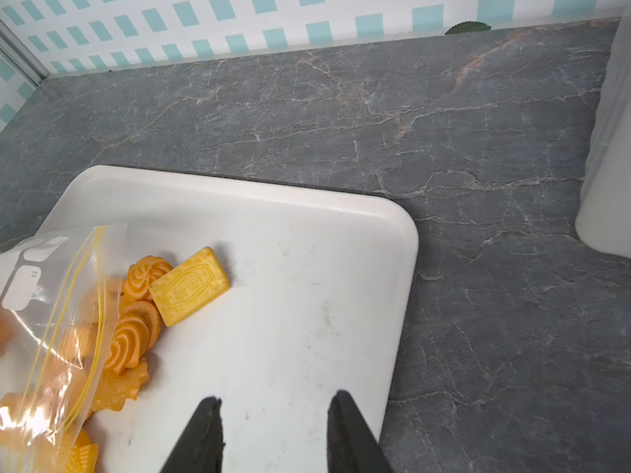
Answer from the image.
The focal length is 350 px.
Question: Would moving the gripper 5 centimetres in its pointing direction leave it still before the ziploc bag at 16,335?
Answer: Yep.

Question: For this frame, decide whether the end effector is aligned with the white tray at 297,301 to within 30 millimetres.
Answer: Nope.

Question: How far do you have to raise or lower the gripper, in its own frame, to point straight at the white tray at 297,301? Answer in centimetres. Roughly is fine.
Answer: Down 7 centimetres.

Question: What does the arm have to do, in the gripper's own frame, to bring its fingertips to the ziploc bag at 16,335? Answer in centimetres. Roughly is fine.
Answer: Left 17 centimetres; down 8 centimetres; forward 11 centimetres.

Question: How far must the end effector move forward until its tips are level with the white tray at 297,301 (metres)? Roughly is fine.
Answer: Approx. 0.14 metres.

